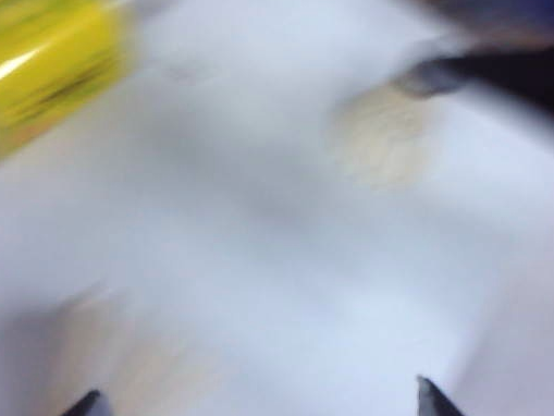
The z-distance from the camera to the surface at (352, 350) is 23.7 cm.
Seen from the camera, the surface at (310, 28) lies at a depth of 35.4 cm.
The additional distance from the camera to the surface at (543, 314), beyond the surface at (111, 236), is 10.7 cm.
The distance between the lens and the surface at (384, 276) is 26.3 cm.
